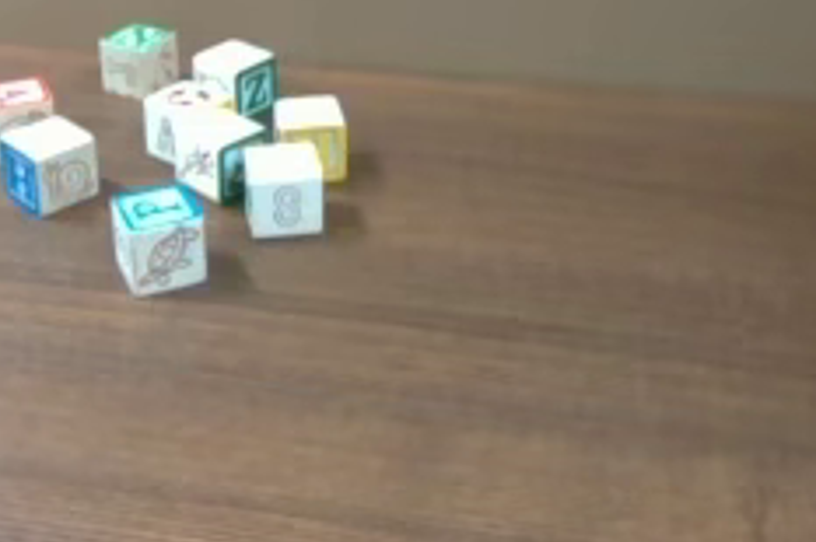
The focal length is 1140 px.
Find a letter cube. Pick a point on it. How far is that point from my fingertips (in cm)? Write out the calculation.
Where the fingertips would meet: pixel (393, 521), depth: about 9.5 cm
Letter cube: pixel (50, 176), depth: about 48.0 cm
Forward = object depth - fingertip depth = 48.0 - 9.5 = 38.5 cm
Right of the fingertips: about -14.5 cm
Down from the fingertips: about -0.5 cm
Total distance = sqrt(forward^2 + right^2 + down^2) = sqrt(38.5^2 + (-14.5)^2 + (-0.5)^2) = 41.1 cm
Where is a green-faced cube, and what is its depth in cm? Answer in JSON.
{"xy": [239, 68], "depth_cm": 55.4}
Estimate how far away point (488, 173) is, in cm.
53.3
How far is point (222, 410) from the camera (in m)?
0.376
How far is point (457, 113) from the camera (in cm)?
58.8
